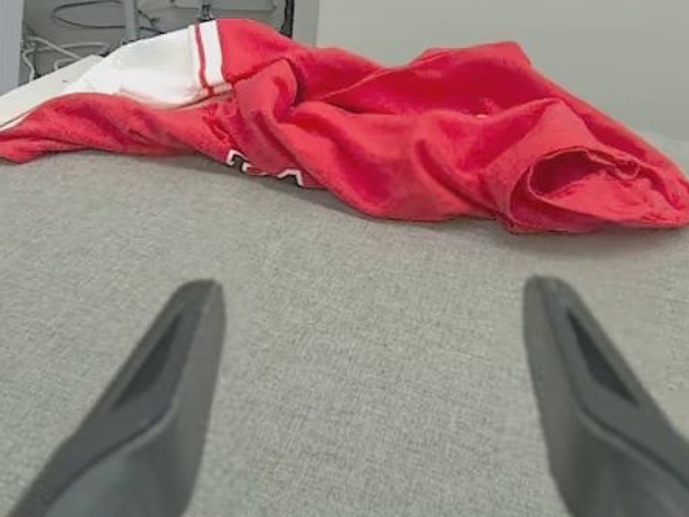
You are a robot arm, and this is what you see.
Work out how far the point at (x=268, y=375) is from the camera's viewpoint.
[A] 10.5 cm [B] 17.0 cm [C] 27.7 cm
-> [C] 27.7 cm
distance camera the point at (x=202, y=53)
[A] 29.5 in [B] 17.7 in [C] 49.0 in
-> [B] 17.7 in
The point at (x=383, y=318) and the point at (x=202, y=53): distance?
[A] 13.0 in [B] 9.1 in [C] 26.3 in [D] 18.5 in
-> [B] 9.1 in
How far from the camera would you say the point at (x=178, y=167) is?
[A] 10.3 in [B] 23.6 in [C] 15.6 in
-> [C] 15.6 in
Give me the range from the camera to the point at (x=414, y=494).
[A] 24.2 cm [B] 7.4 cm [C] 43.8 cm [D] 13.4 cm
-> [A] 24.2 cm
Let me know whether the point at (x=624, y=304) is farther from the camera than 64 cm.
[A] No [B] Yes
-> [A] No
